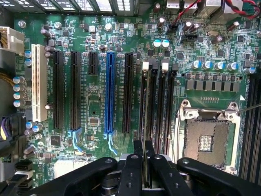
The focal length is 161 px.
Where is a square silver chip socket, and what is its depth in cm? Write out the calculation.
Location: (208, 139)
Opposite edges: (174, 125), (239, 137)
Size in pixels = √((239 − 174)² + (137 − 125)²) = 66 px
Real size ≈ 7.9 cm
Distance = focal length × real size / size in pixels = 161 × 7.9 / 66 = 19.3 cm
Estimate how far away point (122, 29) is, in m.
0.183
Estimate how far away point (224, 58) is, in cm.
18.2
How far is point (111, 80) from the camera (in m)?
0.181
